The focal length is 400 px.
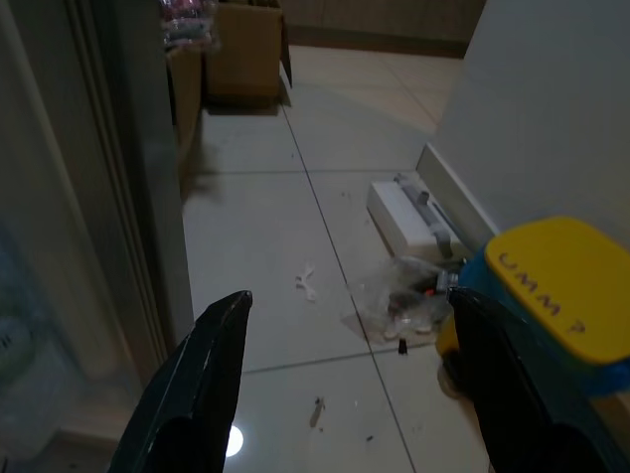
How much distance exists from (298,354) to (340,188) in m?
0.566

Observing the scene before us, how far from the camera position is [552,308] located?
581mm

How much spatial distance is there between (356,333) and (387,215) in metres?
0.325

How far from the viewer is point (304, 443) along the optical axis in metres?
0.691

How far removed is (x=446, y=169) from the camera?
3.870 feet

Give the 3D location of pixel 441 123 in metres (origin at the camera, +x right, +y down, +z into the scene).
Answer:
(0.384, -0.342, 1.214)

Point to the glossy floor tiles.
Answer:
(232,439)

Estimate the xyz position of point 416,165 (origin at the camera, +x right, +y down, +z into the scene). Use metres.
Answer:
(0.348, -0.243, 1.371)

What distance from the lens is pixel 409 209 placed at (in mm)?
1025

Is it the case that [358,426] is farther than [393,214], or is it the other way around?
[393,214]

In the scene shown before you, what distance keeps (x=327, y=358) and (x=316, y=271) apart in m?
0.221

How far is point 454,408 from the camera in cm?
77.8

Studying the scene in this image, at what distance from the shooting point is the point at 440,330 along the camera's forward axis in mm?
885

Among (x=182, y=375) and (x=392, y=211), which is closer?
(x=182, y=375)

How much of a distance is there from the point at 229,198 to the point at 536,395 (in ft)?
3.522

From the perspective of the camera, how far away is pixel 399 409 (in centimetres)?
76.3

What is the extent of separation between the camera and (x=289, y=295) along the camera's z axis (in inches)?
35.59

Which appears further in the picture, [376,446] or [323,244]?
[323,244]
